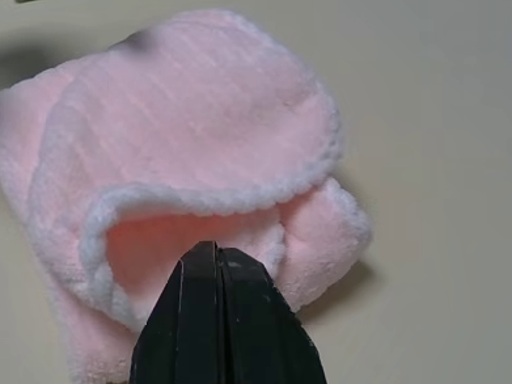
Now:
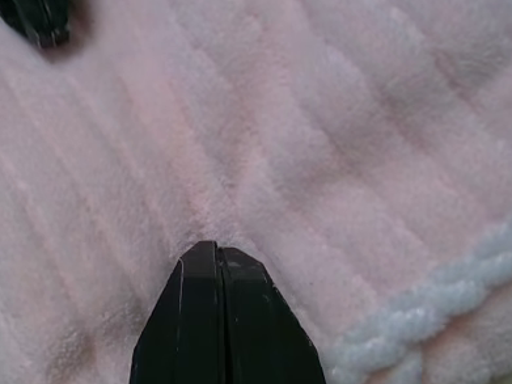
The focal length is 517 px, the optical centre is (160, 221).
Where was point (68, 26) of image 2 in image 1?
hidden
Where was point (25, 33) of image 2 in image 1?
hidden
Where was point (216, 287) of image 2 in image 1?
on the gripper
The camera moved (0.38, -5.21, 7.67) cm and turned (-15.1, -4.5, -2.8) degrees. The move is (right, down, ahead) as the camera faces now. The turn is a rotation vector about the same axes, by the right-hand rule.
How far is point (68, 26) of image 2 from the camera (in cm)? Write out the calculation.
Same point in image 1: hidden, so can't triangulate
Estimated depth ≈ 18.8 cm
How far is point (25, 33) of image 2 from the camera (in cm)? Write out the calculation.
Same point in image 1: hidden, so can't triangulate
Estimated depth ≈ 18.8 cm
